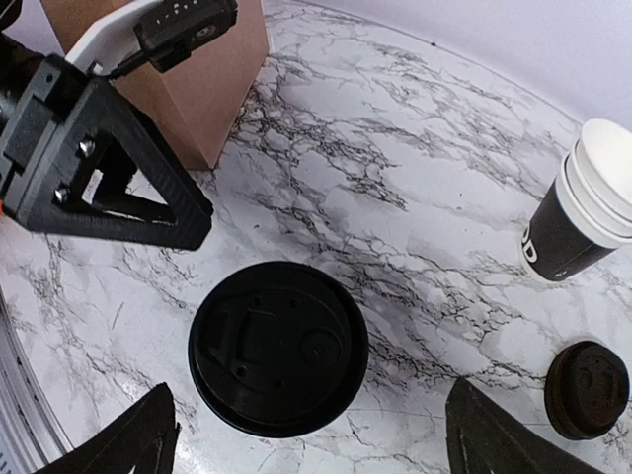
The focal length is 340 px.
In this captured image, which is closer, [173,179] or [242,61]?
[173,179]

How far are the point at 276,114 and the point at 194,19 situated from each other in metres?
0.269

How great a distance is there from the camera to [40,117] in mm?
102

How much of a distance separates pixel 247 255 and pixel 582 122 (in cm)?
51.4

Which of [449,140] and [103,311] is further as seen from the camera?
[449,140]

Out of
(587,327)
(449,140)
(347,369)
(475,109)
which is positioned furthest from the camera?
(475,109)

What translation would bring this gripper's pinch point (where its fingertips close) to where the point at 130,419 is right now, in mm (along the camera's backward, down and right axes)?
(24, -5, -46)

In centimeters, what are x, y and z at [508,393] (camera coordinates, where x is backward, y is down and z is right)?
(-22.5, 13.0, 16.4)

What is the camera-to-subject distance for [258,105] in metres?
0.413

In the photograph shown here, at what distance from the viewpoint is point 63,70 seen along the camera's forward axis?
0.101 meters

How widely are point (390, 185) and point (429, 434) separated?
0.766ft

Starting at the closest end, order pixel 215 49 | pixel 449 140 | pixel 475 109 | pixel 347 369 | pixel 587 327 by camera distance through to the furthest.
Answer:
pixel 347 369, pixel 587 327, pixel 215 49, pixel 449 140, pixel 475 109

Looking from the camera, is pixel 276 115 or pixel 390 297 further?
pixel 276 115

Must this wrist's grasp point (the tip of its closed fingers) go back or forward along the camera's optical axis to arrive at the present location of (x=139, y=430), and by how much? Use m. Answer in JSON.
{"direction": "back", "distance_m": 0.026}

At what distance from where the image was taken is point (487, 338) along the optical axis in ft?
0.825

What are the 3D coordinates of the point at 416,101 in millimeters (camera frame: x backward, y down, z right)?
(-403, -172, 140)

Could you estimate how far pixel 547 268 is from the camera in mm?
246

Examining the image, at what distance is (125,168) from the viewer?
0.189m

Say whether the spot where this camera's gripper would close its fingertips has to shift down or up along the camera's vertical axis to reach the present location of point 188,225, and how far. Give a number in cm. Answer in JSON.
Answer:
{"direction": "up", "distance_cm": 5.5}

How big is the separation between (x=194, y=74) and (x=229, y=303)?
9.59 inches

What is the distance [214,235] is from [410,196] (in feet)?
0.640

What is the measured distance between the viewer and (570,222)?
0.652ft

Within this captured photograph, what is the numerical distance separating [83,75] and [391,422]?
0.289 meters

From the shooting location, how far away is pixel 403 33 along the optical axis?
52.0cm

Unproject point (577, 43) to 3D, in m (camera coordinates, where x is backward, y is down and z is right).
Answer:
(-0.325, -0.271, 0.383)

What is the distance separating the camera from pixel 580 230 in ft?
0.630

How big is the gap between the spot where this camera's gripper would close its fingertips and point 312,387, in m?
0.043
